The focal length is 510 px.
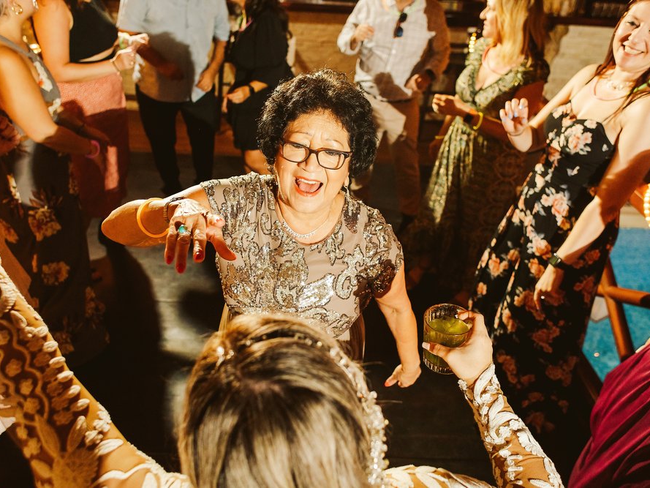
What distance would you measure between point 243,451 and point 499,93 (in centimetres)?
258

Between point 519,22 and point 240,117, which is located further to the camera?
point 240,117

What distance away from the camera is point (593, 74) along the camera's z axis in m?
2.21

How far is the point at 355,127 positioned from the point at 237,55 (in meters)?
1.97

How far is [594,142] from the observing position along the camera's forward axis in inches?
79.1

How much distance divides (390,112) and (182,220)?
246 centimetres

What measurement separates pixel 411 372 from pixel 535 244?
2.95ft

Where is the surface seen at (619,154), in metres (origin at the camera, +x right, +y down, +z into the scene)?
(1.10, -0.33, 1.94)

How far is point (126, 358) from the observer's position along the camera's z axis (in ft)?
8.63

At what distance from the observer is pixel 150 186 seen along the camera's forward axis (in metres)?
4.12

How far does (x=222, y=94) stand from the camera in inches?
214

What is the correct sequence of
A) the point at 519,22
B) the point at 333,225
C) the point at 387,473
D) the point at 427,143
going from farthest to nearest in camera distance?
the point at 427,143
the point at 519,22
the point at 333,225
the point at 387,473

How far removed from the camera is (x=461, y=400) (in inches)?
102

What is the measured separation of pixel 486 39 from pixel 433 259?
1357mm

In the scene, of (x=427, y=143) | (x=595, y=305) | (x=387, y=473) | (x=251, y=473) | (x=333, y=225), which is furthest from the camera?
(x=427, y=143)

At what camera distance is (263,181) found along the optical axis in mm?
1609

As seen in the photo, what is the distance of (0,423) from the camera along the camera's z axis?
163cm

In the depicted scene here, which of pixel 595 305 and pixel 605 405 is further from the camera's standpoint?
pixel 595 305

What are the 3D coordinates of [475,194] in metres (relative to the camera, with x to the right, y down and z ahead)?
(0.89, -0.29, 3.05)

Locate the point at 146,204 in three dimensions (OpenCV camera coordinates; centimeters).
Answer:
(-52, -12, 149)

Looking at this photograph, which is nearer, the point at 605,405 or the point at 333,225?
the point at 333,225

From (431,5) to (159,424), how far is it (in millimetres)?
2942

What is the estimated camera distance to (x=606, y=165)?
6.65 ft
